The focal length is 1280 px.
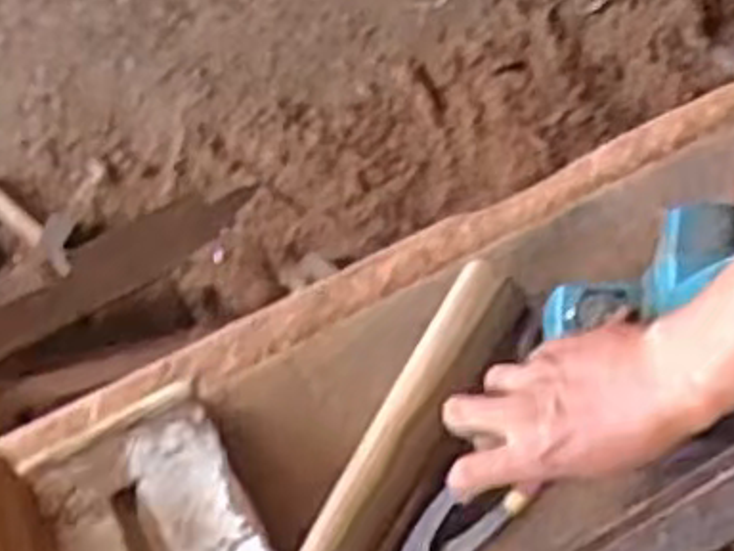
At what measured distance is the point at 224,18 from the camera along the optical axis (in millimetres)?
2001

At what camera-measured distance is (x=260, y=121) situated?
1.925m

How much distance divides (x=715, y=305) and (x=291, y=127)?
135.3cm

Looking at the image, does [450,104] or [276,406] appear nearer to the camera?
[276,406]

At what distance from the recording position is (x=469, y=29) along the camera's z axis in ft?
6.367

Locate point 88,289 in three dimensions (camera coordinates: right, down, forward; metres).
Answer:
(-0.247, 0.013, 1.144)

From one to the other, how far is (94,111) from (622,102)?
2.562ft

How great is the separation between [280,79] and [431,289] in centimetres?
114.8

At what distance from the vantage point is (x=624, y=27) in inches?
75.70

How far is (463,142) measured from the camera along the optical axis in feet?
6.097

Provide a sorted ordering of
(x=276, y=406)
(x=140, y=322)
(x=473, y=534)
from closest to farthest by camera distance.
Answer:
(x=473, y=534) → (x=276, y=406) → (x=140, y=322)

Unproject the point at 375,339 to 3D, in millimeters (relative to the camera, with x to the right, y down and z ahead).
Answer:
(6, 43, 854)

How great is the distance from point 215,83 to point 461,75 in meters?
0.373

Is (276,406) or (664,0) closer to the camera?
(276,406)

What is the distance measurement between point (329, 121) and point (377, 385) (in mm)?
1105

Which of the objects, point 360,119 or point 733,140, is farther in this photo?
point 360,119

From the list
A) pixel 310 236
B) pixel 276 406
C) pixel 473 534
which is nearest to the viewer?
pixel 473 534

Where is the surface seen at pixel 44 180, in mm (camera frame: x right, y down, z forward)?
(-479, -140, 1924)

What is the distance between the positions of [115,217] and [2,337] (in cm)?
76.7

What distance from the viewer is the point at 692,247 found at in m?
0.747

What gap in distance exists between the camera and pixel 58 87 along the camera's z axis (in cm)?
195.5

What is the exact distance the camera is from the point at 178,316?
1497 mm

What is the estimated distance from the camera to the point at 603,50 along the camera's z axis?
1913 millimetres
